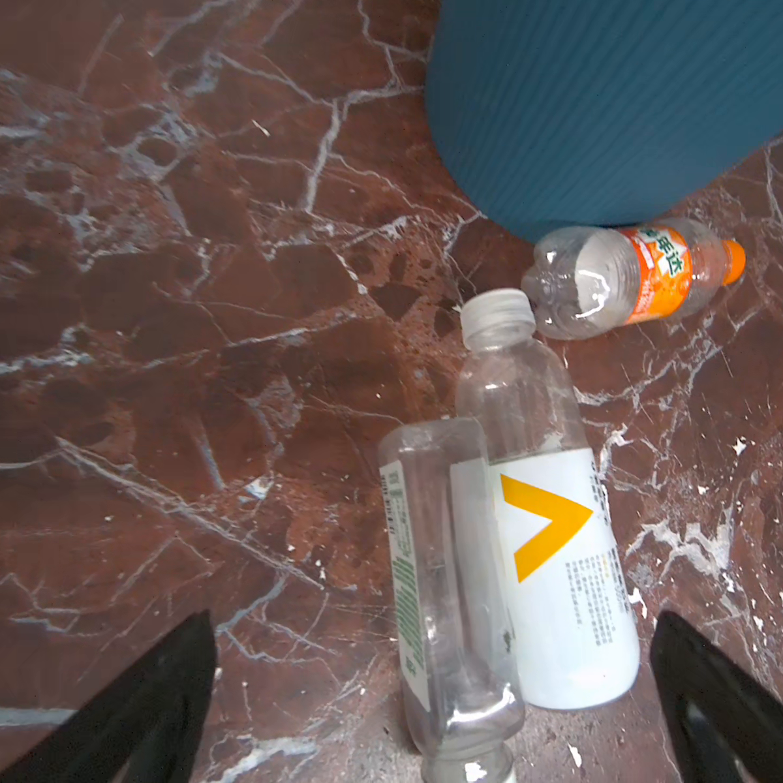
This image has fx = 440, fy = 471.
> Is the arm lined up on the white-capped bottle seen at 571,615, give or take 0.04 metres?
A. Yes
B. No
B
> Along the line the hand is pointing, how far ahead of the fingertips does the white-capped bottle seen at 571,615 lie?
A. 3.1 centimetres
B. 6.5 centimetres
B
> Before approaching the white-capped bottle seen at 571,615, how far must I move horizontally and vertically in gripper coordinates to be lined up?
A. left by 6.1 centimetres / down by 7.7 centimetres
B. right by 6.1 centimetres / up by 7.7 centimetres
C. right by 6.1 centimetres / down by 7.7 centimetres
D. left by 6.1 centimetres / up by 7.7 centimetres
C
